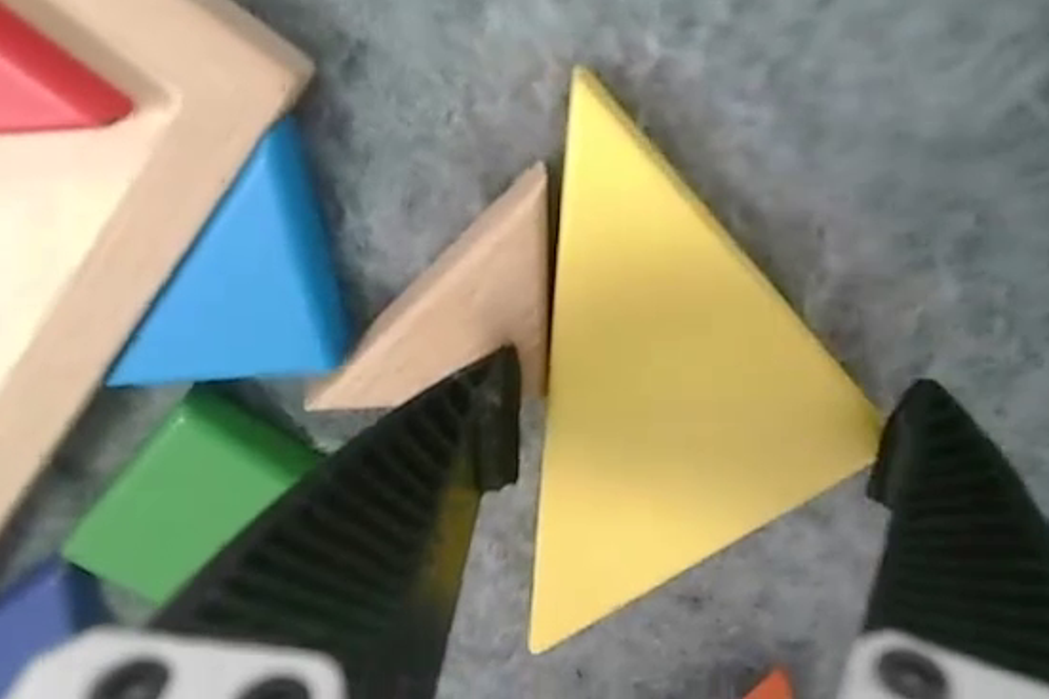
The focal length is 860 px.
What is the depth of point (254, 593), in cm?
8.0
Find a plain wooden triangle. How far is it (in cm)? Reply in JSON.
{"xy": [455, 319], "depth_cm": 11.3}
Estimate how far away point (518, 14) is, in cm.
10.5
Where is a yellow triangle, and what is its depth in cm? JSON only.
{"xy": [667, 299], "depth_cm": 10.6}
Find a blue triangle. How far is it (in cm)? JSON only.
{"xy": [237, 280], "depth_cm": 11.2}
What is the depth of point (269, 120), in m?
0.102
